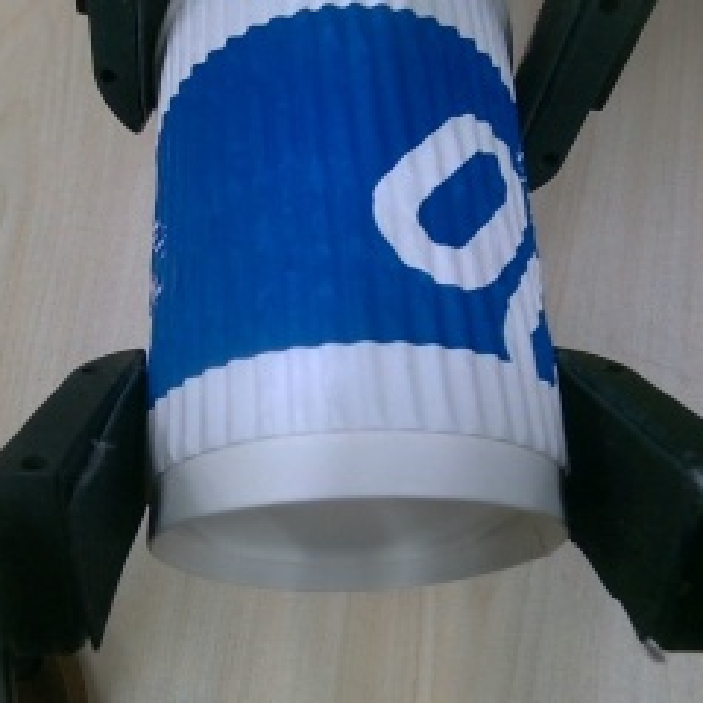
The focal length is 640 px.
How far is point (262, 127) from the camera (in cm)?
7.7
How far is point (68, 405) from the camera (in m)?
0.078
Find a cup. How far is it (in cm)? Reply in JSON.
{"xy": [358, 432], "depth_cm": 6.5}
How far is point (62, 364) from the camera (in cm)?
19.2
